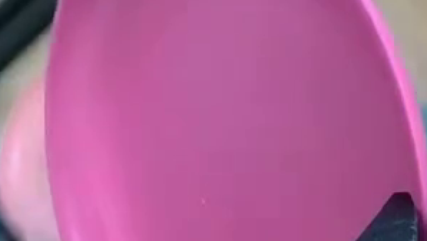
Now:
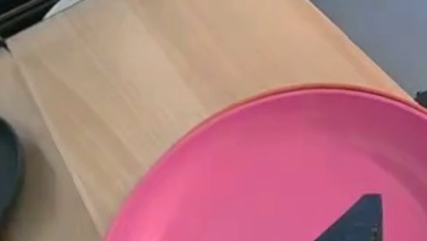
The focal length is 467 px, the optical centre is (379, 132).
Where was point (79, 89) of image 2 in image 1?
out of view
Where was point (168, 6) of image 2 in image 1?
out of view
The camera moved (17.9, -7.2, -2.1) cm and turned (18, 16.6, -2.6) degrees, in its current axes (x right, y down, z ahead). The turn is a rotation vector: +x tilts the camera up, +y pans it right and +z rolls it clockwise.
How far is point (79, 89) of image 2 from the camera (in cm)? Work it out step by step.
Match in image 1: out of view, so can't triangulate
Estimated depth ≈ 31.7 cm
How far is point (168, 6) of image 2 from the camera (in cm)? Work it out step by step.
Match in image 1: out of view, so can't triangulate
Estimated depth ≈ 35.4 cm
